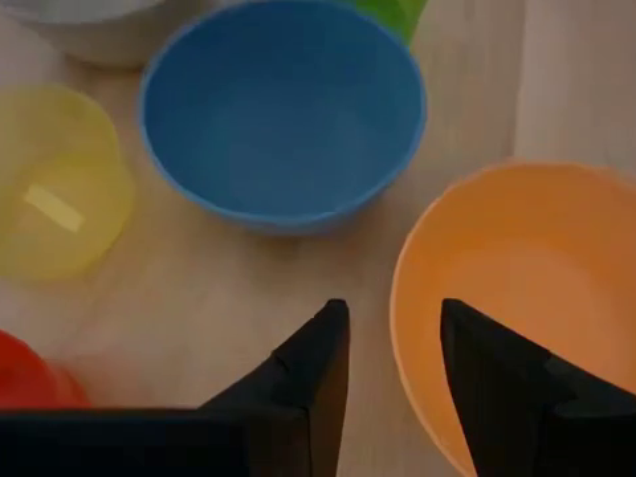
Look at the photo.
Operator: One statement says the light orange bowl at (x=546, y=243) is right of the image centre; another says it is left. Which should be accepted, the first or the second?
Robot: the first
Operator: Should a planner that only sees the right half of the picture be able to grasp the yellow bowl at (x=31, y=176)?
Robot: no
